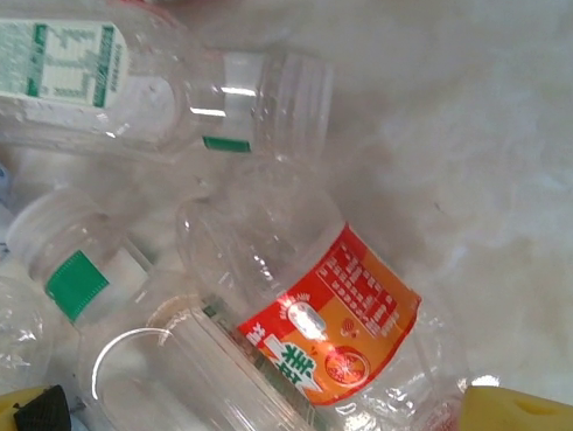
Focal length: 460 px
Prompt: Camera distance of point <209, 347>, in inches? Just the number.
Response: 6.6

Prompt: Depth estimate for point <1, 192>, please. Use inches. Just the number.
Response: 8.3

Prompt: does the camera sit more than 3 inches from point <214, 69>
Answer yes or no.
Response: yes

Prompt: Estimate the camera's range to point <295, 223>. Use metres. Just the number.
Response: 0.158

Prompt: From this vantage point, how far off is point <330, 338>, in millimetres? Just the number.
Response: 151

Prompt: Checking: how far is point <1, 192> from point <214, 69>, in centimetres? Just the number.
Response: 12.4

